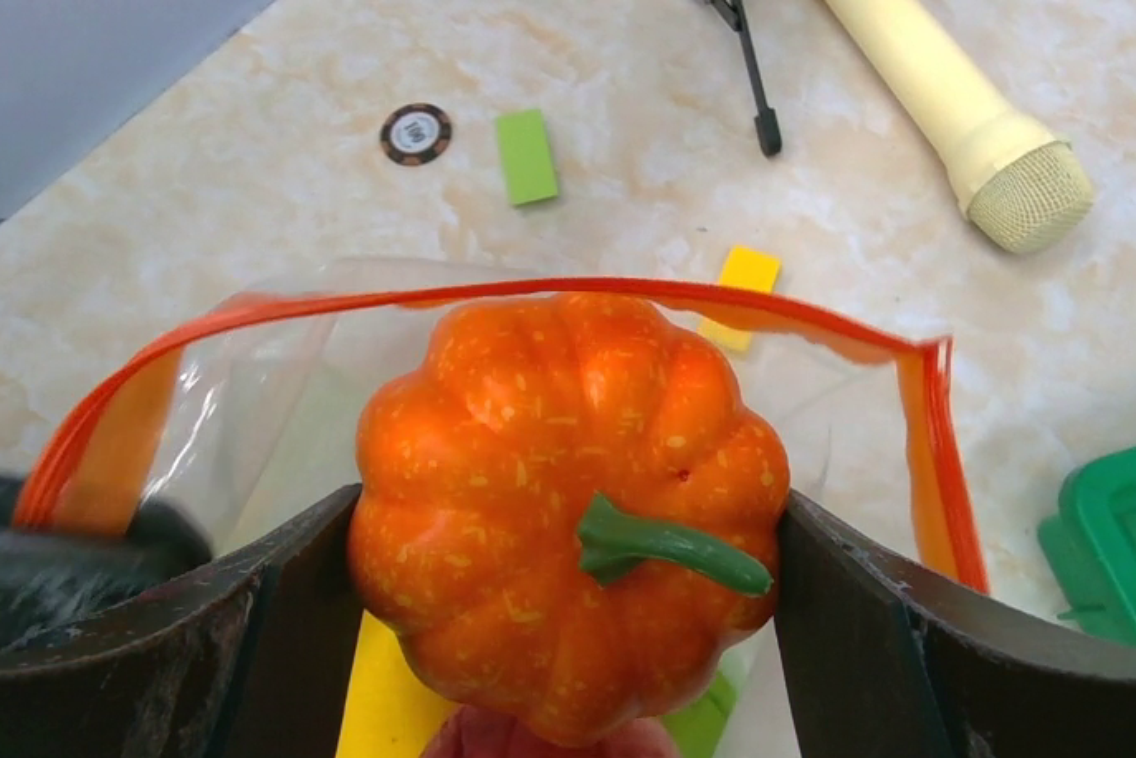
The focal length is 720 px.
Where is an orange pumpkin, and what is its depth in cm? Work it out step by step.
Position in the image: (572, 464)
Edges: (419, 674), (714, 348)
Size in pixels = √((714 − 419)² + (674 − 348)²) = 440 px
Real size ≈ 7.3 cm
Depth = focal length × real size / size in pixels = 720 × 7.3 / 440 = 11.9 cm
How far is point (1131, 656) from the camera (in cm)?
6.7
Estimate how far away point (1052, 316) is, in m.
0.327
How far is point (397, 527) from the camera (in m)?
0.108
